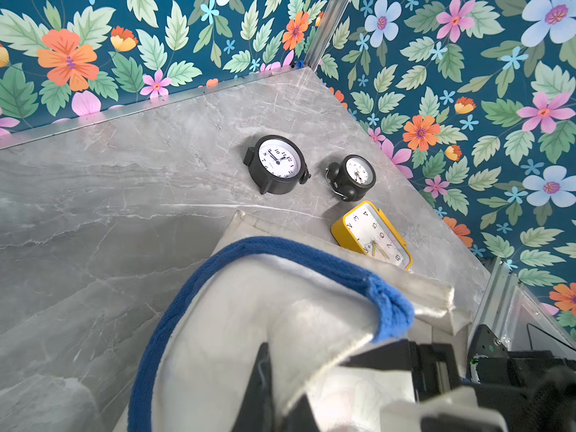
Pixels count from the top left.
**Question:** Does the spot at <104, 21> fall at a range of less than 20 centimeters from the camera? (Y/N)
**Answer:** N

**Question:** distance camera the black clocks at pixel <276, 164>
Measure in centimetres. Roughly is fine.
**Answer:** 45

**Question:** How far does the camera sit from the yellow clock at pixel <368, 232> in centimetres? Roughly is fine.
**Answer:** 46

